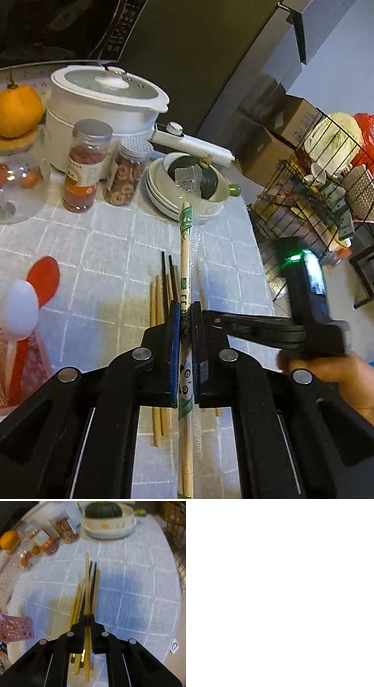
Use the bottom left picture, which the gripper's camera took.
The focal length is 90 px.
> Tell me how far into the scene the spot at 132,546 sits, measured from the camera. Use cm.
19.2 cm
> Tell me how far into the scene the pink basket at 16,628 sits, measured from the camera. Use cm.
15.0 cm
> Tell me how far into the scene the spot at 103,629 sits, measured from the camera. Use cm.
8.8 cm
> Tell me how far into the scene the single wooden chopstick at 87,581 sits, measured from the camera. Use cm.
14.1 cm
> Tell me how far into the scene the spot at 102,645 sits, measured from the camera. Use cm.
6.9 cm
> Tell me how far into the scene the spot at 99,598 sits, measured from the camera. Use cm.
18.1 cm
